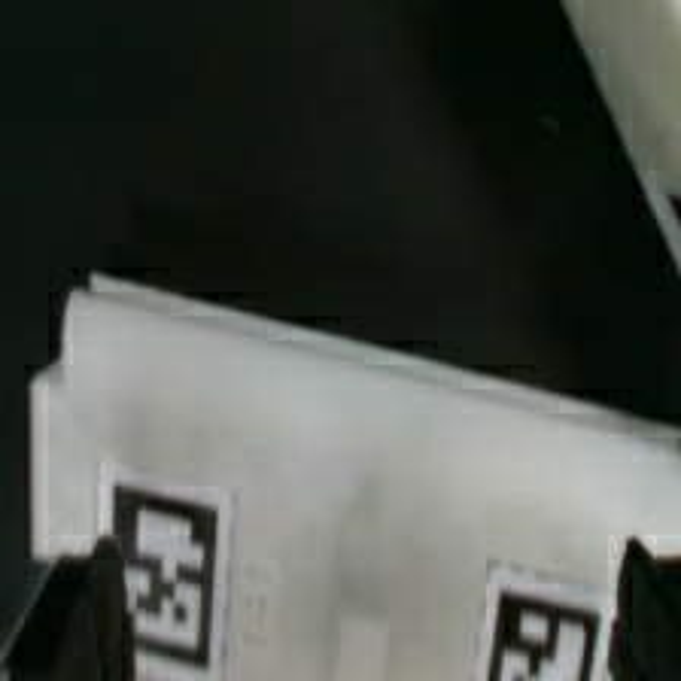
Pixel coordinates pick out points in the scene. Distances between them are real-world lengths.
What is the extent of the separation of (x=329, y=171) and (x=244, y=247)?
0.065ft

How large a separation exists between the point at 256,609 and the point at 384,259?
47 mm

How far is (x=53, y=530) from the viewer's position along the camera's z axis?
3.73 inches

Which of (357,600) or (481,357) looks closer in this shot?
(357,600)

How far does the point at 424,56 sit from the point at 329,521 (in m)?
0.054

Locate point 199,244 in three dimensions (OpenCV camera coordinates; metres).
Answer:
(-0.030, -0.011, 0.099)

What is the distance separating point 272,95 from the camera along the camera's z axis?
0.095 metres

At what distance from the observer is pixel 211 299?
101mm

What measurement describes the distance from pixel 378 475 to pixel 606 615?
0.047 meters

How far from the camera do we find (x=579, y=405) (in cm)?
9.7

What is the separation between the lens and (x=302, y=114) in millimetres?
95

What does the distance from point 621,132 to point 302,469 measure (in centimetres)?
7.1

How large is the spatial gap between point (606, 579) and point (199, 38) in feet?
0.323

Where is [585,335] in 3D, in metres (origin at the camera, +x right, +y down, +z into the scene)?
(0.049, 0.000, 0.099)

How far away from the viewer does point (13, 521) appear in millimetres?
110

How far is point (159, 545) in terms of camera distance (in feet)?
0.309

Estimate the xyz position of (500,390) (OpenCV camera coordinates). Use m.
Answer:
(0.031, 0.006, 0.095)

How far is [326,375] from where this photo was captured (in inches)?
3.55

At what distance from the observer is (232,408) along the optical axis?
0.091 m
